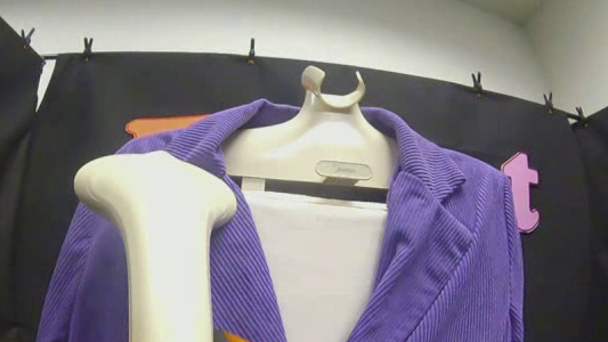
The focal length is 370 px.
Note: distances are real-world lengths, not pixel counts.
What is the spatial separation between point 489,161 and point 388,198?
1028 mm

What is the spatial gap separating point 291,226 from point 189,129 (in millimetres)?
132

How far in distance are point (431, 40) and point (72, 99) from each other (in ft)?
6.17

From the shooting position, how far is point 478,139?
1.21 metres

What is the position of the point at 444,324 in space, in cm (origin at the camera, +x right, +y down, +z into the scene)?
(12.4, 13.3, 26.6)

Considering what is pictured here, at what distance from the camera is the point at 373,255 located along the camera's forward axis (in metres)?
0.29

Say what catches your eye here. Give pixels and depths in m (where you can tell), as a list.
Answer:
- cream hanger [323,146]
- white panel [323,275]: 0.278 m
- purple ribbed jacket [443,287]: 0.281 m
- cream garment steamer [165,322]: 0.105 m

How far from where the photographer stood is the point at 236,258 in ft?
0.85

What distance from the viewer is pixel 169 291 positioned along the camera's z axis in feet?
0.38

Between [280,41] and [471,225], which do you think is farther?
[280,41]

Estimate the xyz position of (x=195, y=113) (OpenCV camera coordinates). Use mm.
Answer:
(-323, -206, 1098)

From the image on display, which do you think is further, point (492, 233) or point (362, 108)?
point (362, 108)

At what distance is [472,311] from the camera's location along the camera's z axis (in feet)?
0.92

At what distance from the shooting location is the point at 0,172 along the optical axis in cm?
79.4

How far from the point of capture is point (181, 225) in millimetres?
139

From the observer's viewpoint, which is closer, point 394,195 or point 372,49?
point 394,195

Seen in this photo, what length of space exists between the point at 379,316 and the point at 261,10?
6.121ft

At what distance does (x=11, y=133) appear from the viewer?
86.1cm
